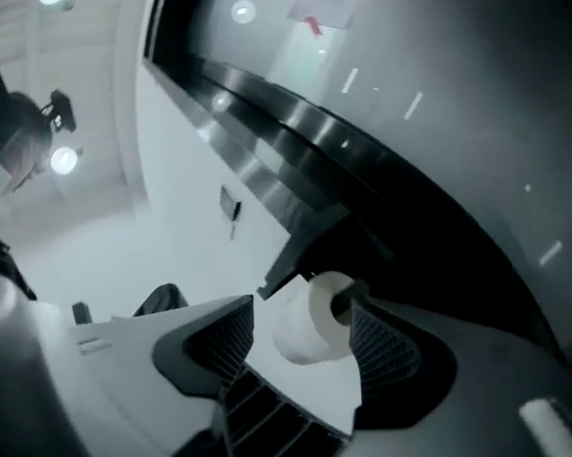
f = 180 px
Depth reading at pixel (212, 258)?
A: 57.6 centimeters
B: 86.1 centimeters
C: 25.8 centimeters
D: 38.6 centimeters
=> B
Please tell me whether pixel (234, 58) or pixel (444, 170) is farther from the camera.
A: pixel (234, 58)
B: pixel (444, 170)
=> A
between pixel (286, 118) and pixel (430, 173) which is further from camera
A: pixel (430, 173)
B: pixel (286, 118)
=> B
